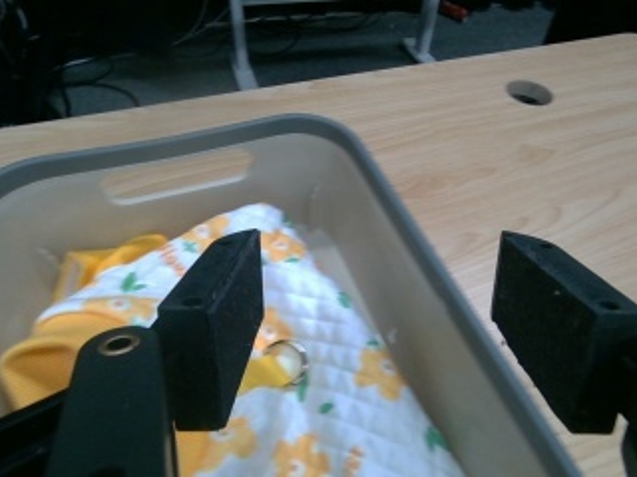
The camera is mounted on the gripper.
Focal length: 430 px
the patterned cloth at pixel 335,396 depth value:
20.1 cm.
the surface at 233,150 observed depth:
25.7 cm.
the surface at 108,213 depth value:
25.0 cm.
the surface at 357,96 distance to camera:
42.7 cm.
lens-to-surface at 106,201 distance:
24.5 cm.
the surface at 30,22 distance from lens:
150.8 cm.
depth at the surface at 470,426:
17.9 cm.
